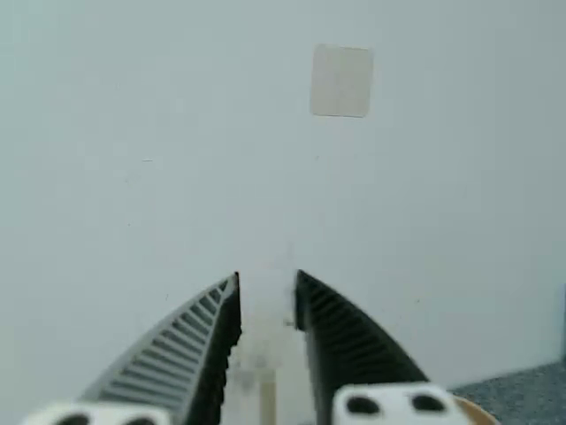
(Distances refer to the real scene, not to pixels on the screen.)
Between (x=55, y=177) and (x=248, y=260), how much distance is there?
18.5 centimetres

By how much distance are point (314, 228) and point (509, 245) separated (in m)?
0.230

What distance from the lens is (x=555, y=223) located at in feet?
1.481

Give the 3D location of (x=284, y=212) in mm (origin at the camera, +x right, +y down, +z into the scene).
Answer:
(1, -2, 391)

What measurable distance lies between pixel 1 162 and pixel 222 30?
0.684 ft

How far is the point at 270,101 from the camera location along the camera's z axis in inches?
13.82

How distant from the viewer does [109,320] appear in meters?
0.381

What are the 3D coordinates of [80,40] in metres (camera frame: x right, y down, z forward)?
(-0.153, -0.132, 0.303)

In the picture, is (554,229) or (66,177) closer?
(66,177)

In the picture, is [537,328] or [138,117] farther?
[537,328]

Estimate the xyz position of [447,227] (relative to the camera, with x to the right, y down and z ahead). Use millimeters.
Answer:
(178, 14, 432)

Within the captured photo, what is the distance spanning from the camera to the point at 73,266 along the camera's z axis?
1.188 feet

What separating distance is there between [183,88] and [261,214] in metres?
0.133

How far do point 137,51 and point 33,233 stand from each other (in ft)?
0.588

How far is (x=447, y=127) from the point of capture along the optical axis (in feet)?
1.274

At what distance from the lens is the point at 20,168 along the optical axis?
1.078 ft

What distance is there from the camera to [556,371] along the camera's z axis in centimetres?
47.5

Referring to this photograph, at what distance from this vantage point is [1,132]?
0.316m

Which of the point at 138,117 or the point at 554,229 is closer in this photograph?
the point at 138,117

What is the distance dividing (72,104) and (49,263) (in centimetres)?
14.2

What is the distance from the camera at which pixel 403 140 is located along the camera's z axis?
0.388 metres
